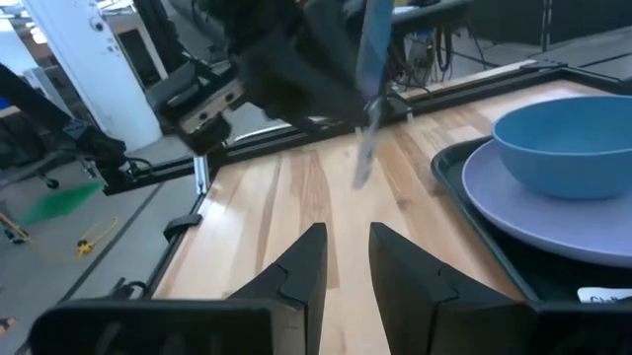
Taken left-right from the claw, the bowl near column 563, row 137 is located 11 inches right.
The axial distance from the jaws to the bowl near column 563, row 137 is 11 inches.
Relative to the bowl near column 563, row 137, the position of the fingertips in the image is lower.
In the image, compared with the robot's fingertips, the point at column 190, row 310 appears lower.
